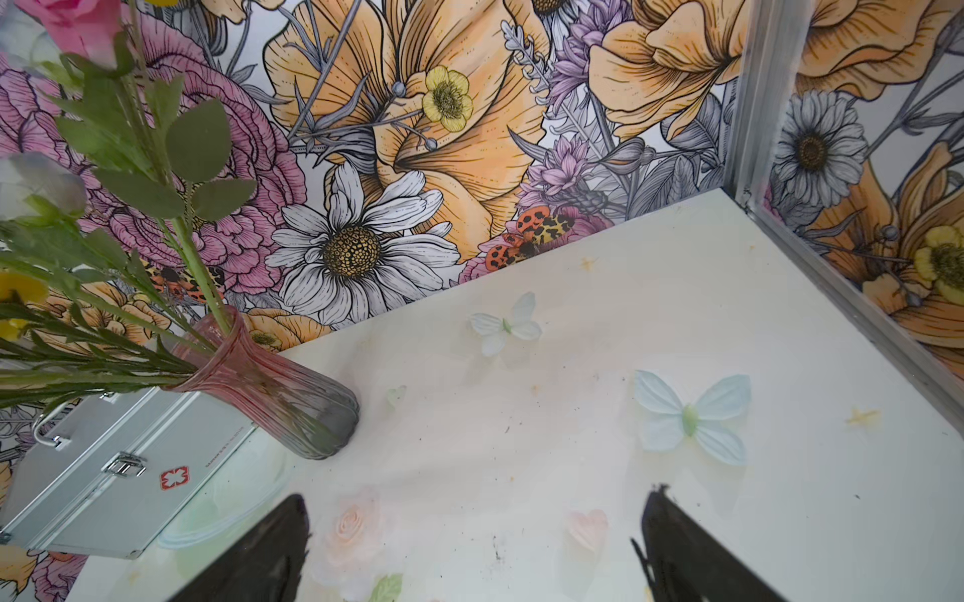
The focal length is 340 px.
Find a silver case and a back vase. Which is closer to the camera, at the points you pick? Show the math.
Silver case: at (105, 479), depth ≈ 46.1 cm
Back vase: at (271, 386), depth ≈ 39.5 cm
Compare the depths: 39.5 < 46.1
Closer: back vase
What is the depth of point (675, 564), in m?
0.078
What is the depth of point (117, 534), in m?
0.494
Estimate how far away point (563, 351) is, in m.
0.424
